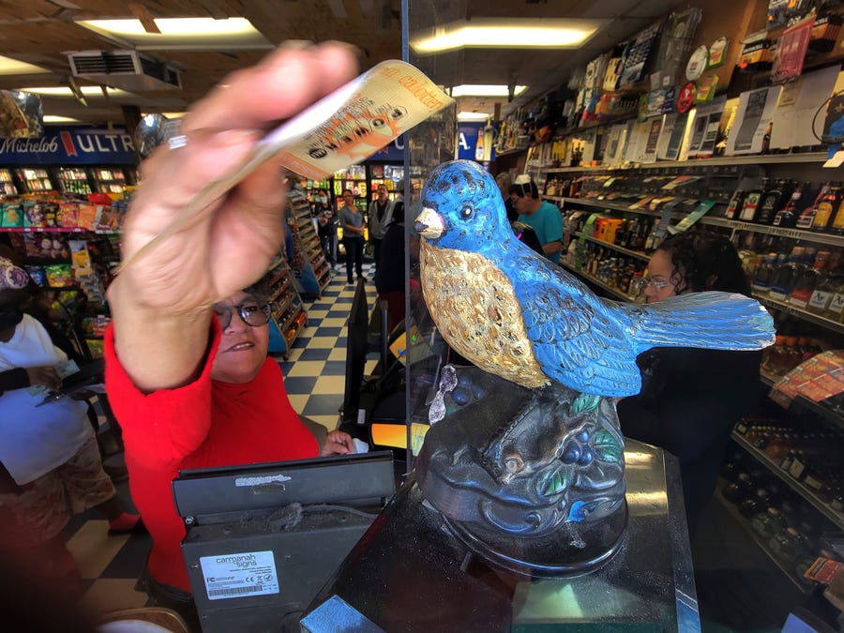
If I'm looking through this camera, how far away is the eyeglasses at 245,312, in millimeters? Leave out the unit. -> 1088
the camera and the spot at pixel 646,530 more than 1600 millimetres apart? Yes or no? -> no
Give the 3D distance separating the eyeglasses at 245,312 and the spot at pixel 731,337. (Unit: millimeters) Leave out the unit. -> 943
